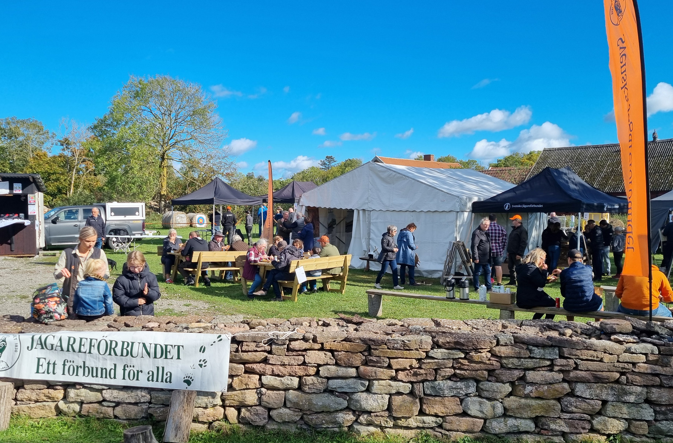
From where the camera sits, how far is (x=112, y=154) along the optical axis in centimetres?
3191

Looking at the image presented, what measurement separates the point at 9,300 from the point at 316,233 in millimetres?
10053

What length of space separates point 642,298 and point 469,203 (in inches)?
284

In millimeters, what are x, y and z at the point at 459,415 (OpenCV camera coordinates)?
(989, 1560, 3951)

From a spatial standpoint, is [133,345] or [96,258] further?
[96,258]

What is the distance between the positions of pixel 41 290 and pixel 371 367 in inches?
130

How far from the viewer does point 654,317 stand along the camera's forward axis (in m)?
5.36

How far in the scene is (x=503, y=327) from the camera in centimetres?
430

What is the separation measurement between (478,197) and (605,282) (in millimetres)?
3544

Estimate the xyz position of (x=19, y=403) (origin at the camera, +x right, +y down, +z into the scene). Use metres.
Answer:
(-2.68, 1.54, 4.14)

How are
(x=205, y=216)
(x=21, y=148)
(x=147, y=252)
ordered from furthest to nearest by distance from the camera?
(x=21, y=148) > (x=205, y=216) > (x=147, y=252)

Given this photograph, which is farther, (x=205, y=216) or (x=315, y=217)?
(x=205, y=216)

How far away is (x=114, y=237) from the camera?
16.0 m

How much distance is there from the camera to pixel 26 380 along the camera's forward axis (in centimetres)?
416

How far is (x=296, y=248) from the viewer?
31.2ft

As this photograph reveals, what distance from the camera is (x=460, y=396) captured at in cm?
396

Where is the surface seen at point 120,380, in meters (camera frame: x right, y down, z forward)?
(-1.81, 1.33, 4.11)

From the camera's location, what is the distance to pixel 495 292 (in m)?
6.53

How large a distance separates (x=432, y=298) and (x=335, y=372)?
3.77 metres

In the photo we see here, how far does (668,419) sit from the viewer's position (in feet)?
12.7

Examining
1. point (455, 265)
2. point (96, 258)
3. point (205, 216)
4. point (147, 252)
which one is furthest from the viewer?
point (205, 216)

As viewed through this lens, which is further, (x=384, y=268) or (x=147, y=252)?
(x=147, y=252)

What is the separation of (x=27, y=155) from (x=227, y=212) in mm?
33001
